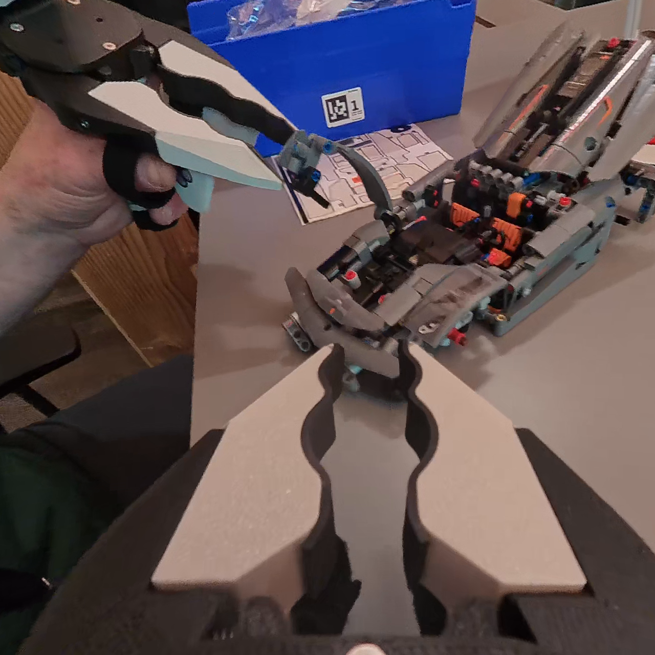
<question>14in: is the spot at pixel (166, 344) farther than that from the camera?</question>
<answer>yes</answer>
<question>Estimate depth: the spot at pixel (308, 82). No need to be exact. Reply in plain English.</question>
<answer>Seen from the camera, the spot at pixel (308, 82) lies at a depth of 17in.</answer>
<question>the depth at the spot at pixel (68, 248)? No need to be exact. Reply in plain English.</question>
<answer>From the viewpoint of this photo, the spot at pixel (68, 248) is 13in away.</answer>
